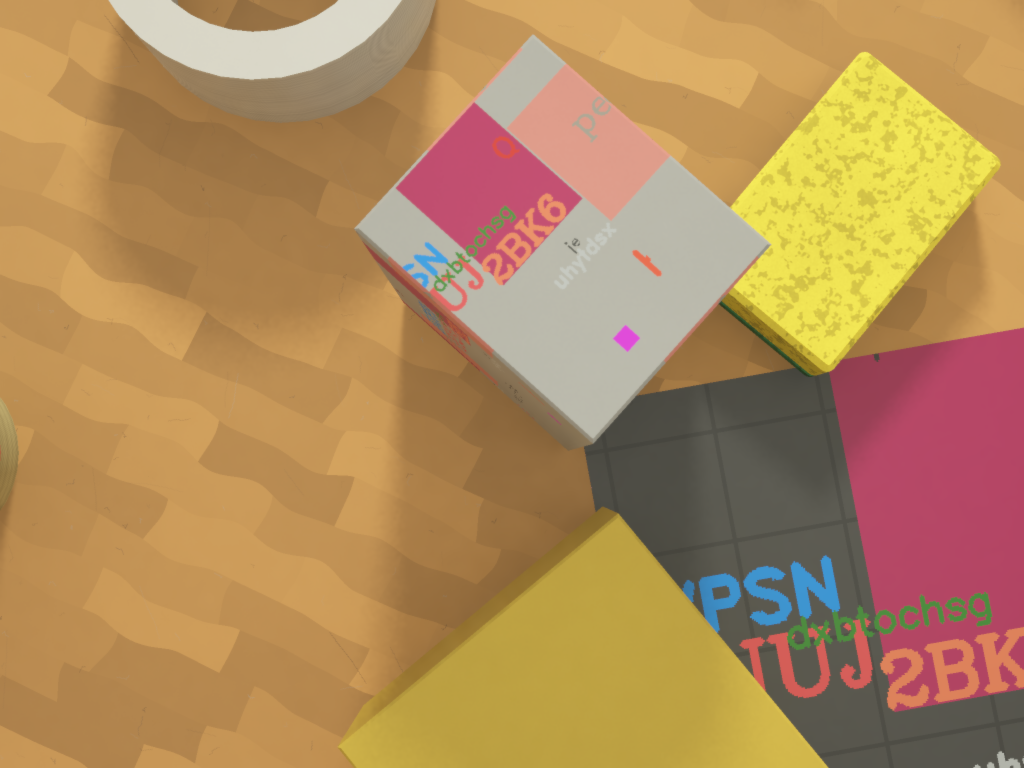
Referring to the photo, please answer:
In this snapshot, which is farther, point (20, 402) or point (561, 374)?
point (20, 402)

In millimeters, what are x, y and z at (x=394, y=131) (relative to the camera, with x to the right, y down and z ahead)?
(-40, -85, 427)

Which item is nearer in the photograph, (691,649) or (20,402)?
(691,649)

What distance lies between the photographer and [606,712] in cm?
35.1

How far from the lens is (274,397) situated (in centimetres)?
42.1

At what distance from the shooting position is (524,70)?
0.293 meters

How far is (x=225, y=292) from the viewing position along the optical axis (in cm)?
42.3

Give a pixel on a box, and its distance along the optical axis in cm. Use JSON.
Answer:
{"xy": [557, 245], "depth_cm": 29.0}

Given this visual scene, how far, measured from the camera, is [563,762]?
1.150 ft

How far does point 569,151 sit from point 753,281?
0.407 feet

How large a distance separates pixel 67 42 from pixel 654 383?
0.230 metres

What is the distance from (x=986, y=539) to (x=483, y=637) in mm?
178

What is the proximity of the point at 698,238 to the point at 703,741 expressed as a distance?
14.6 cm

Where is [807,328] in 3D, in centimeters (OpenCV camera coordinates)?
(9.3, -1.7, 39.5)

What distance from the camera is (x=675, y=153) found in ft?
1.398

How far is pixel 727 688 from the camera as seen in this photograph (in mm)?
352

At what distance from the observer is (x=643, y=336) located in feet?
0.947

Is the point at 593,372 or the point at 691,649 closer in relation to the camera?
the point at 593,372
